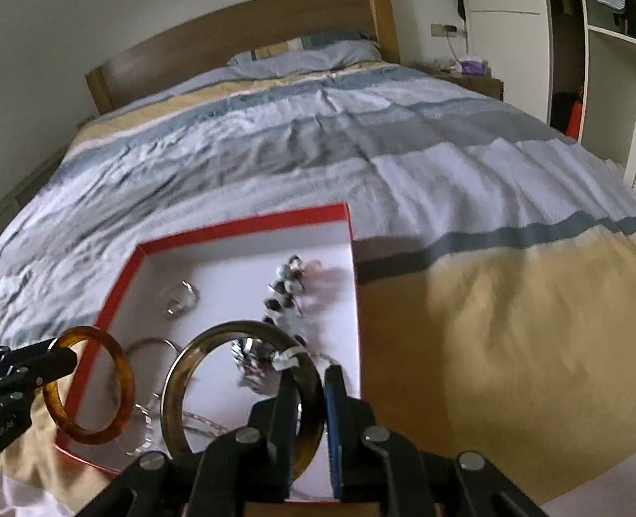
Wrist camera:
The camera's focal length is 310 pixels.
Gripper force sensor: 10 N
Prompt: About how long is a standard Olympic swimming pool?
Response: 50 metres

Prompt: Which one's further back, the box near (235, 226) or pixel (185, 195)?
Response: The farther one is pixel (185, 195).

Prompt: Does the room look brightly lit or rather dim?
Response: Rather dim

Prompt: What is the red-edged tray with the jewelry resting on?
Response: The bed

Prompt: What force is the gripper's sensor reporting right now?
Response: The gripper force sensor reads 10 N.

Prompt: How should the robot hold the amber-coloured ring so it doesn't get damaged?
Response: Gently, without squeezing too hard

